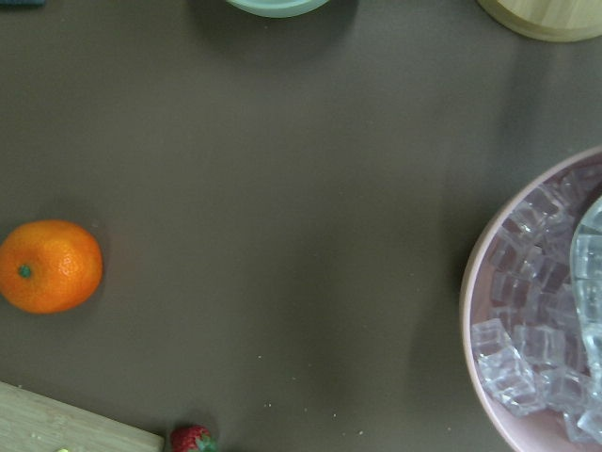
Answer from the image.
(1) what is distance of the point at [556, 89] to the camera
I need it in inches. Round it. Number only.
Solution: 13
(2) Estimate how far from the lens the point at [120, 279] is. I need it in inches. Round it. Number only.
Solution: 14
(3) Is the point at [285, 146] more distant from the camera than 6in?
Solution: yes
